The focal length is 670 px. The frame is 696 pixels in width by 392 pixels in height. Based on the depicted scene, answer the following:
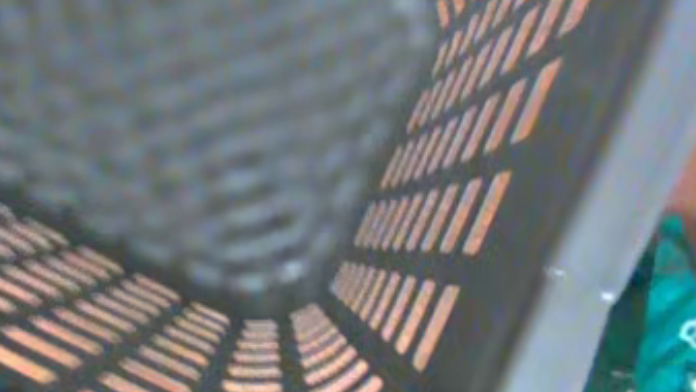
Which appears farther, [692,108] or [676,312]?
[676,312]

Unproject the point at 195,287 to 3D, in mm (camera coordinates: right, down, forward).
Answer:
(-90, 54, 388)

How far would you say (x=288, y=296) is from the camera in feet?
1.287

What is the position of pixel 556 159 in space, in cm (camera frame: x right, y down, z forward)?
(4.9, -0.9, 17.2)

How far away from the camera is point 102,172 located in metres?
0.389

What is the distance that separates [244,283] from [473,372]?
0.820 feet

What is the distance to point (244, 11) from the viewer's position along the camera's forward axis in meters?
0.407

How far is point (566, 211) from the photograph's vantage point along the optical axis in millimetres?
157

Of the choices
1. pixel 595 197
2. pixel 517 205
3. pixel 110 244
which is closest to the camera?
pixel 595 197

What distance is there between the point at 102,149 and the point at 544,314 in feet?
1.015

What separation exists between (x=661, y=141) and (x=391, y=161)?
240mm

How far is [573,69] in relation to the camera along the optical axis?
188 mm

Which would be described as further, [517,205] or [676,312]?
[676,312]

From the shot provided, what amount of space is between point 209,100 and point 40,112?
0.106 m

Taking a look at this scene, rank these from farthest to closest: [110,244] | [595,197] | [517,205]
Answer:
1. [110,244]
2. [517,205]
3. [595,197]

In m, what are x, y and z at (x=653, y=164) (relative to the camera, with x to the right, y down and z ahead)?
(0.064, -0.007, 0.156)

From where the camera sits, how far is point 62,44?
1.293ft

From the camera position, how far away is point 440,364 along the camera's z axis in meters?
0.175

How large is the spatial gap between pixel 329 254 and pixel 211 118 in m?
0.108

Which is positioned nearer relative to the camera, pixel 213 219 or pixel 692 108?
pixel 692 108

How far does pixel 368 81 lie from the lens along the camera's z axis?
40.9 centimetres

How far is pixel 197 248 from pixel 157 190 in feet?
0.139

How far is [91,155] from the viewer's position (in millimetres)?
390
